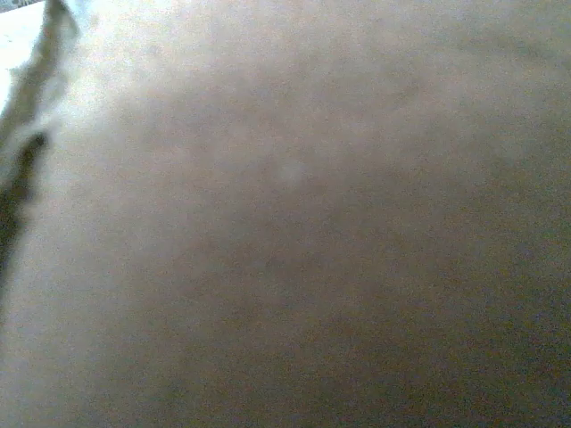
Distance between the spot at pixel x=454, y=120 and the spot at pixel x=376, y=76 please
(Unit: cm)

1.9cm

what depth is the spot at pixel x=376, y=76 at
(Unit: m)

0.075m

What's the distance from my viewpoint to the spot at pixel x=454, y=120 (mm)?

69mm

